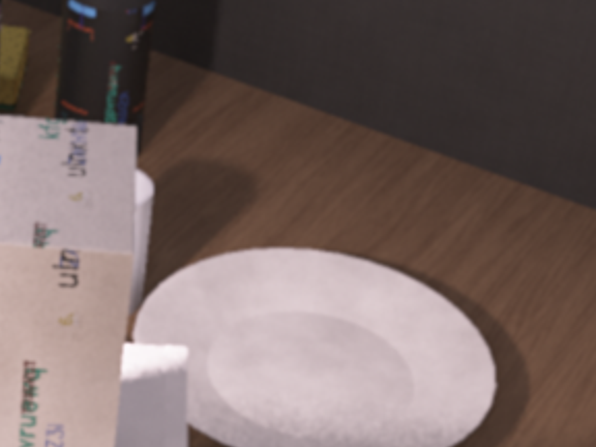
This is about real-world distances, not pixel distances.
A straight line from the point at x=251, y=328 to the point at x=220, y=150 would be 0.3 metres long.
Along the camera's viewing axis, the point at x=129, y=85 is 1.6 metres out.
Of the point at x=220, y=150 and the point at x=539, y=406, the one farther from the camera is the point at x=220, y=150.
The range from the camera to the point at x=286, y=158 is 1.7 metres.
From the viewpoint of this photo, the point at x=127, y=278 is 0.8 metres away.
The estimated depth of the point at x=251, y=328 from the camera is 1.5 metres.
The point at x=336, y=429 is at a depth of 1.4 metres.
Taking depth into account, the point at x=539, y=406 and the point at x=127, y=278 are 0.7 metres apart.
